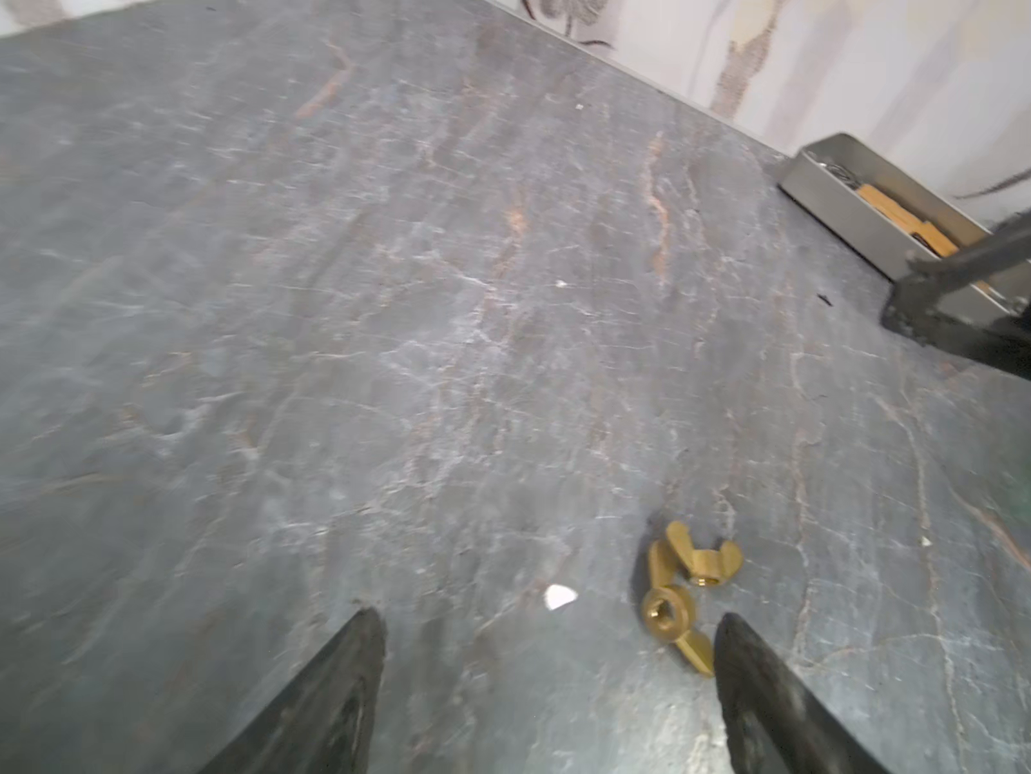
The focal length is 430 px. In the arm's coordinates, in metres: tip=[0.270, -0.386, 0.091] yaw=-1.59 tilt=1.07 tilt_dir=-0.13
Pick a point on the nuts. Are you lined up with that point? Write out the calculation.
Nuts: pixel (680, 597)
Where the gripper would land if it went straight down: (508, 653)
Error right in the image ≈ 0.063 m
Error up in the image ≈ 0.016 m
Image right, in the arm's axes = (cos(yaw), sin(yaw)) = (cos(-1.59), sin(-1.59)) = (-0.019, -1.000)
Image up, in the arm's axes = (-sin(yaw), cos(yaw)) = (1.000, -0.019)
Move = error right · image right + error up · image up = 0.063 · (-0.019, -1.000) + 0.016 · (1.000, -0.019) = (0.015, -0.063) m
Goal = tip + move = (0.270, -0.386) + (0.015, -0.063) = (0.285, -0.449) m
Length of the move = √(0.015² + (-0.063)²) = 0.065 m
Lined up (within 0.02 m)? 0.065 ≥ 0.02, so no
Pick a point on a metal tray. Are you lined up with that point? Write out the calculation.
Metal tray: pixel (848, 200)
Where the gripper would land if it went straight down: (508, 653)
Error right in the image ≈ 0.241 m
Error up in the image ≈ 0.274 m
Image right, in the arm's axes = (cos(yaw), sin(yaw)) = (cos(-1.59), sin(-1.59)) = (-0.019, -1.000)
Image up, in the arm's axes = (-sin(yaw), cos(yaw)) = (1.000, -0.019)
Move = error right · image right + error up · image up = 0.241 · (-0.019, -1.000) + 0.274 · (1.000, -0.019) = (0.269, -0.246) m
Goal = tip + move = (0.270, -0.386) + (0.269, -0.246) = (0.539, -0.632) m
Length of the move = √(0.269² + (-0.246)²) = 0.365 m
Lined up (within 0.02 m)? 0.365 ≥ 0.02, so no
